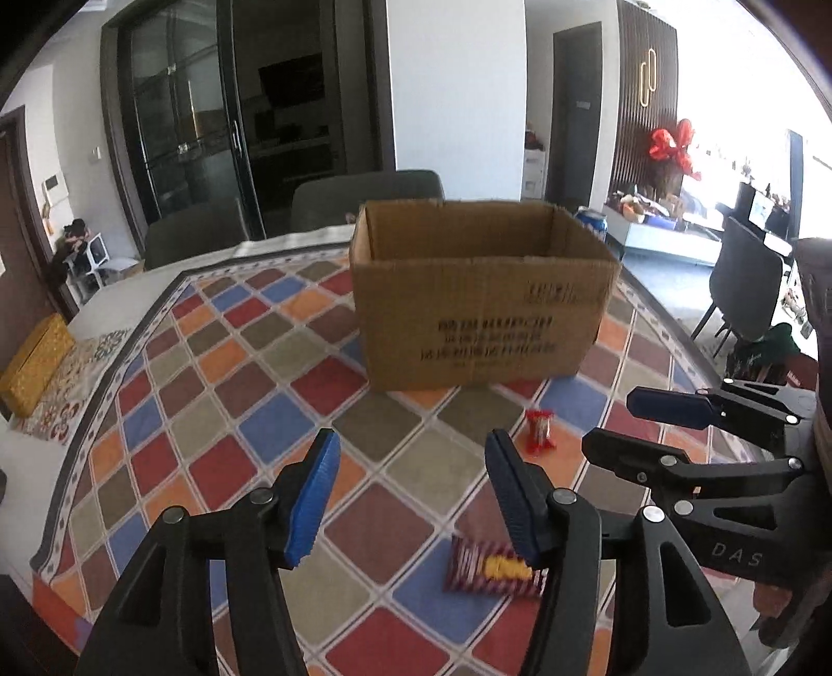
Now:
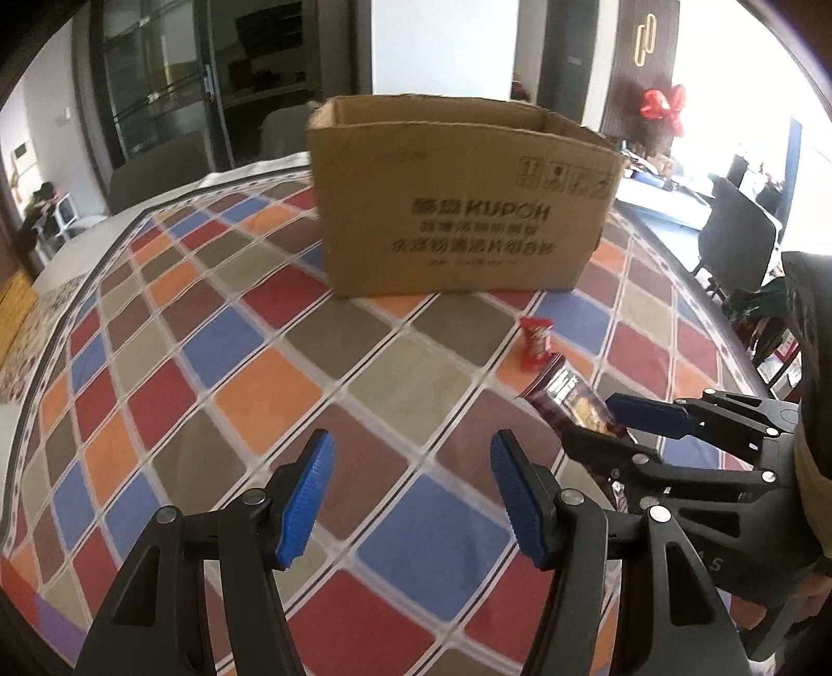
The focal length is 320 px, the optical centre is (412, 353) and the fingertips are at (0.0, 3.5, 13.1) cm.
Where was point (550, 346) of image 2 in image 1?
[549, 433]
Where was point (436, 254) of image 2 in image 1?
[457, 359]
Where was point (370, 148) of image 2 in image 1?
[401, 283]
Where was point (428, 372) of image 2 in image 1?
[450, 458]
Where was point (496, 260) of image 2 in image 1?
[508, 360]
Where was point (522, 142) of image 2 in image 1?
[527, 270]
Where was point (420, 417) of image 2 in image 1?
[443, 493]
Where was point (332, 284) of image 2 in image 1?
[369, 377]
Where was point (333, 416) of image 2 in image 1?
[375, 493]
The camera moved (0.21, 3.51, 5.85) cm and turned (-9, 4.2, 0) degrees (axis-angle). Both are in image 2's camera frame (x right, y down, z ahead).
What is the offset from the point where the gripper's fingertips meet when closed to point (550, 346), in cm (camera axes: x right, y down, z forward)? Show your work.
Same point in image 1: (549, 433)
Lens distortion: too large to triangulate
Estimated depth ≈ 24.1 cm
Right of the camera ≈ 11.1 cm
Down from the camera ≈ -0.6 cm
From the fingertips = (right, down, depth) - fingertips = (11.1, -0.6, 24.1) - (0.0, 3.5, 13.1) = (11.1, -4.1, 11.0) cm
Between the fingers? no
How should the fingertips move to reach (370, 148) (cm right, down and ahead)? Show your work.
Same point in image 1: (401, 283)
Lens distortion: too large to triangulate
Estimated depth ≈ 16.4 cm
Right of the camera ≈ -2.5 cm
Down from the camera ≈ -12.4 cm
From the fingertips = (right, down, depth) - fingertips = (-2.5, -12.4, 16.4) - (0.0, 3.5, 13.1) = (-2.5, -15.9, 3.3) cm
Between the fingers? no
